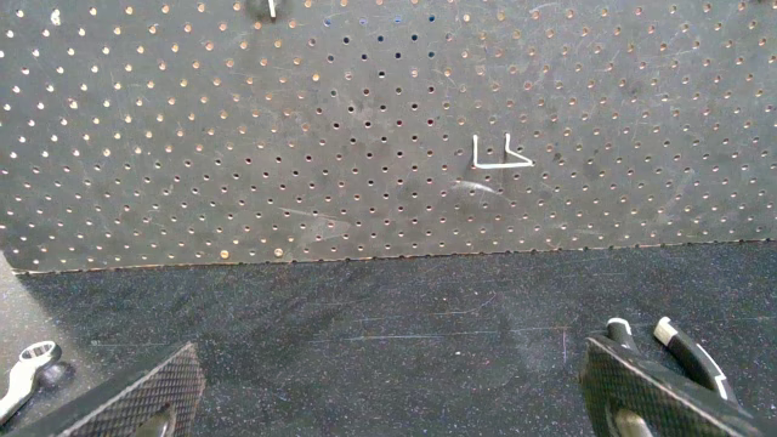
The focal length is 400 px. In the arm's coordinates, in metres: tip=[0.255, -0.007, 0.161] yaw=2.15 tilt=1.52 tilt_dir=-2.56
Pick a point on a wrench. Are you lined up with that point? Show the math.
Wrench: at (41, 353)
Spot straight below the gripper: below the image
Gap right in the image ≈ -0.254 m
Gap up in the image ≈ 0.114 m
Image right, in the arm's axes = (cos(yaw), sin(yaw)) = (cos(2.15), sin(2.15)) = (-0.547, 0.837)
Image up, in the arm's axes = (-sin(yaw), cos(yaw)) = (-0.837, -0.547)
Move = gap right * image right + gap up * image up = -0.254 * (-0.547, 0.837) + 0.114 * (-0.837, -0.547) = (0.044, -0.275) m
Goal = tip + move = (0.255, -0.007) + (0.044, -0.275) = (0.299, -0.282) m
Length of the move = sqrt(0.044^2 + (-0.275)^2) = 0.278 m
Lined up (within 0.02 m)? 0.278 >= 0.02, so no
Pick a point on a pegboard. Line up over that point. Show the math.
Pegboard: at (227, 135)
Spot straight below the gripper: below the image
Gap right in the image ≈ -0.144 m
Gap up in the image ≈ 0.241 m
Image right, in the arm's axes = (cos(yaw), sin(yaw)) = (cos(2.15), sin(2.15)) = (-0.547, 0.837)
Image up, in the arm's axes = (-sin(yaw), cos(yaw)) = (-0.837, -0.547)
Move = gap right * image right + gap up * image up = -0.144 * (-0.547, 0.837) + 0.241 * (-0.837, -0.547) = (-0.123, -0.252) m
Goal = tip + move = (0.255, -0.007) + (-0.123, -0.252) = (0.132, -0.259) m
Length of the move = sqrt((-0.123)^2 + (-0.252)^2) = 0.280 m
Already lined up (within 0.02 m)? 0.280 >= 0.02, so no
